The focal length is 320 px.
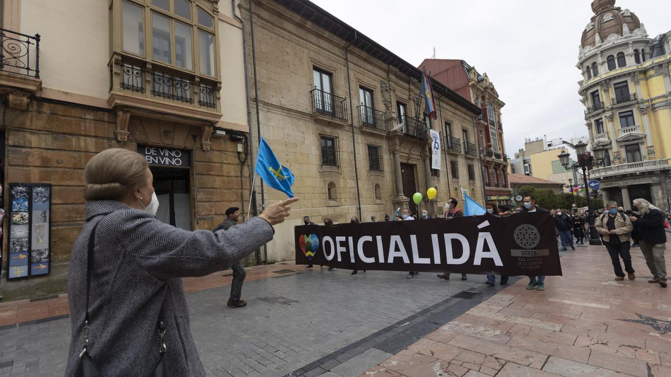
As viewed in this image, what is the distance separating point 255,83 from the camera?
1224 centimetres

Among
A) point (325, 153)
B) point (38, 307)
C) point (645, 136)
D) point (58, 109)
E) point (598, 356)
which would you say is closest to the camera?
point (598, 356)

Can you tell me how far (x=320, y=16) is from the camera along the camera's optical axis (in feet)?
48.4

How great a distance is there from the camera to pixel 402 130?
19.4 m

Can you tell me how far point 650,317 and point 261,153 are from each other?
678cm

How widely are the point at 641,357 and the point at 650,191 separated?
49.8 metres

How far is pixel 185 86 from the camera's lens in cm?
991

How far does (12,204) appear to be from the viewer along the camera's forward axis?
7.09 m

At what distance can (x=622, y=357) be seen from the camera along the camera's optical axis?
3270mm

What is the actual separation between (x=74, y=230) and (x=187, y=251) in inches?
352

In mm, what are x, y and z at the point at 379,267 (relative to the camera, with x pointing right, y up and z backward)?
(1135, -2027, -8078)

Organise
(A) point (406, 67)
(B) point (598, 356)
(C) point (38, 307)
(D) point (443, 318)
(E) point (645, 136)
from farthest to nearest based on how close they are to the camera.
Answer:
(E) point (645, 136)
(A) point (406, 67)
(C) point (38, 307)
(D) point (443, 318)
(B) point (598, 356)

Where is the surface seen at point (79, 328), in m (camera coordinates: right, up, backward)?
(-1.05, -0.57, -1.29)

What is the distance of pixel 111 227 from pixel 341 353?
3182 mm

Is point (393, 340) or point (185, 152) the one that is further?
point (185, 152)

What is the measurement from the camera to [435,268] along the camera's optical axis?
7.19m

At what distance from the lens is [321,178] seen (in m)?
14.3

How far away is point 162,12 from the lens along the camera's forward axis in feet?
31.2

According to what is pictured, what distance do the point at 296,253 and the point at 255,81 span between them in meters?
6.81

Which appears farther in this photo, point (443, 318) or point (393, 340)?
point (443, 318)

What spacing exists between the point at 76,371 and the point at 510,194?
38.1 m

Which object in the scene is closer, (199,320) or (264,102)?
(199,320)

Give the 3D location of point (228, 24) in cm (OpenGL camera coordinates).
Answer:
(-398, 614, -1182)
